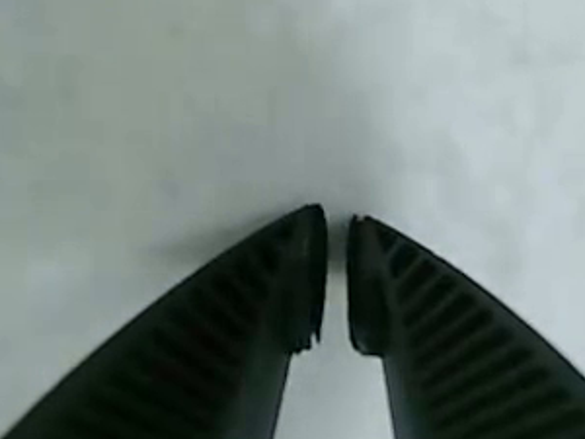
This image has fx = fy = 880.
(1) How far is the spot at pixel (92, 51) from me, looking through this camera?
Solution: 5.4 inches
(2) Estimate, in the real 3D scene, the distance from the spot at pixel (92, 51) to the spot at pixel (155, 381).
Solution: 2.2 inches
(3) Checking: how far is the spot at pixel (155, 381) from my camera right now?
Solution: 4.0 inches
